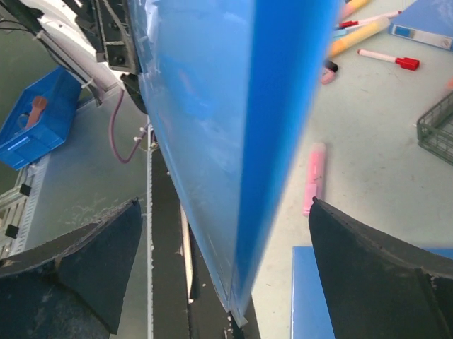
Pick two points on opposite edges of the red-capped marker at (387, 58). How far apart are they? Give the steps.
Actual size ≈ 10.2 cm
Endpoints: (358, 52), (418, 65)
Apparent size = √((418 - 358)² + (65 - 52)²) = 61 px
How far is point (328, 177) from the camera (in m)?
0.434
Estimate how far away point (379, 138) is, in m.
0.431
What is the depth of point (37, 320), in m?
0.065
